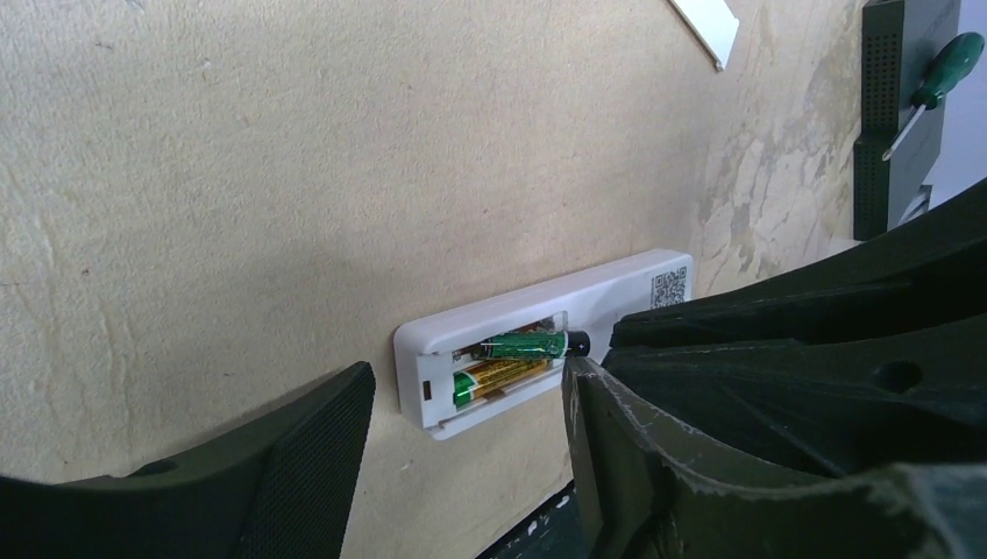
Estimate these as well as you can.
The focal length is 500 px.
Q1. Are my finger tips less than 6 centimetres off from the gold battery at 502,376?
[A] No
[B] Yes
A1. [B] Yes

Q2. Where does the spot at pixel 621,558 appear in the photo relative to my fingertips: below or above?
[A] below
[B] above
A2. [A] below

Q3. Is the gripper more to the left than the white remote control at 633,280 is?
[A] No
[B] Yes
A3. [B] Yes

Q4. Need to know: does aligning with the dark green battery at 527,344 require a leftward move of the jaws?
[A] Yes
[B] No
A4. [B] No

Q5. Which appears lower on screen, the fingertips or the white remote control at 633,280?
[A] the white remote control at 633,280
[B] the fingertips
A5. [B] the fingertips

